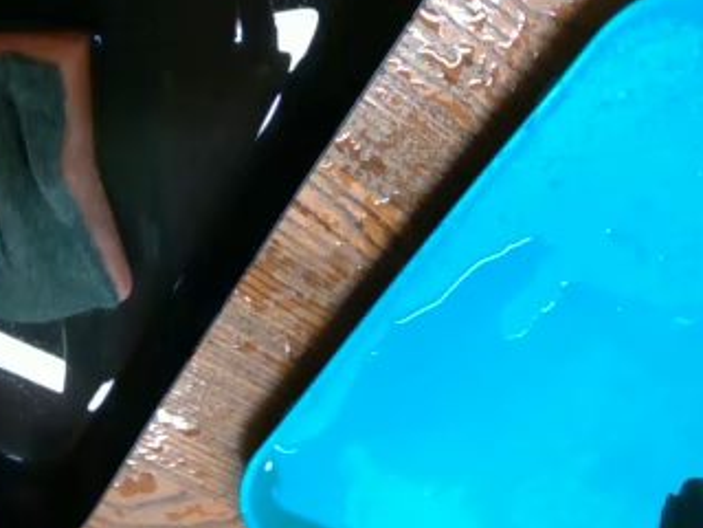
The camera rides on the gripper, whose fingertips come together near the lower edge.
Compared with the jaws, the teal tray at 671,300 is off to the right.
Measured along the approach axis, the fingertips are short of the teal tray at 671,300 by 8.4 in.
The axial distance from the jaws to the narrow black tray at 253,102 is 7.0 in.
The narrow black tray at 253,102 lies to the gripper's left.
